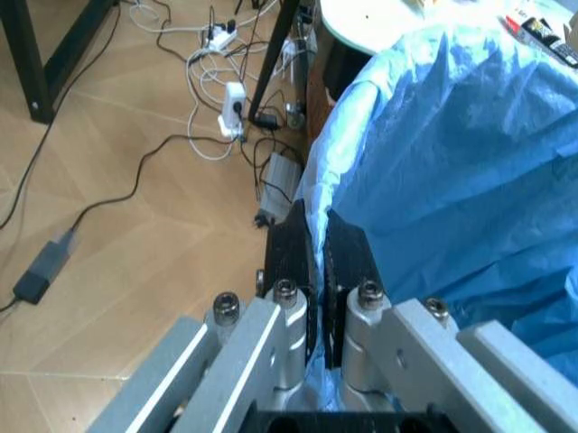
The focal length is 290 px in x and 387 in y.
distance from pixel (87, 282) to the crinkled light-blue bag at (451, 170)? Tell me briefly.
~0.933 m
Say whether pixel (181, 108) sits closer to the lens than the crinkled light-blue bag at (451, 170) does. Return a boolean.
false
How far is pixel (529, 180) from me, looking through this camera? Tell me briefly.
Roughly 0.196 m from the viewpoint.
For my depth test, please say which of pixel (541, 290) and pixel (98, 84) is the farther object. Answer in a sentence.
I think pixel (98, 84).
How far is pixel (87, 282) from where the picture was taken? Tell me briefly.
Depth: 0.818 m.
Estimate depth: pixel (495, 243). Tell me briefly.
Around 0.219 m.
Pixel (120, 50) — depth? Tell me briefly.
Looks like 1.313 m.
